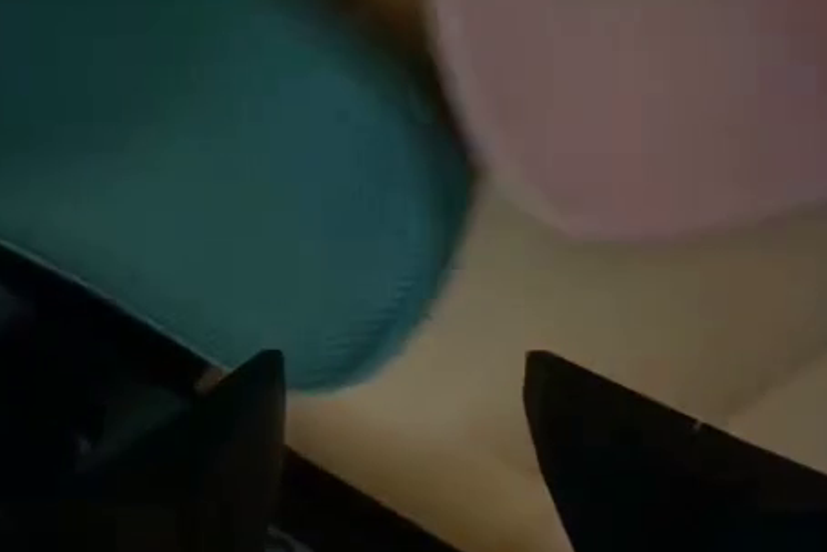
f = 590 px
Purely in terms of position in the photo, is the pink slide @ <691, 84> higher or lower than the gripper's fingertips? higher
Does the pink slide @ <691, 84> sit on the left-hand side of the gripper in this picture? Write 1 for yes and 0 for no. 0
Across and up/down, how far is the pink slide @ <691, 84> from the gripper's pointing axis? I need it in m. 0.059 metres to the right, then 0.052 metres up
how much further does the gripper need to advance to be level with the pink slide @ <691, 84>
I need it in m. 0.030 metres
